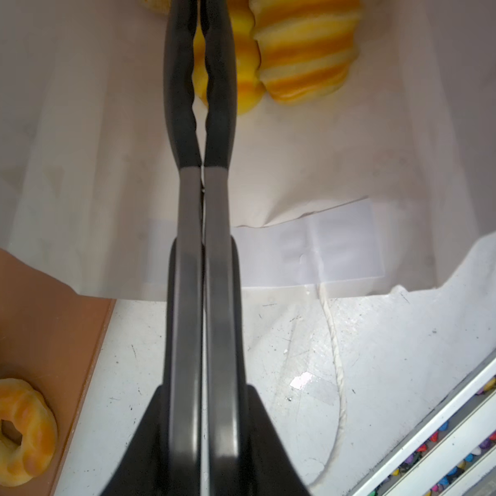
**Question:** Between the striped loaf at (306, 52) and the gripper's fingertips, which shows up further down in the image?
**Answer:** The gripper's fingertips are further down in the image.

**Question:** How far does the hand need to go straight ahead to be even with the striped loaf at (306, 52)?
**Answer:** Close to 155 mm.

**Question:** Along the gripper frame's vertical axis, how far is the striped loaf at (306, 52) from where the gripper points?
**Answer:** It's 111 mm up in the gripper's frame.

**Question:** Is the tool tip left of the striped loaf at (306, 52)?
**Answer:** yep

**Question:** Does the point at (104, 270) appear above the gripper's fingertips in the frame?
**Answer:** Yep.

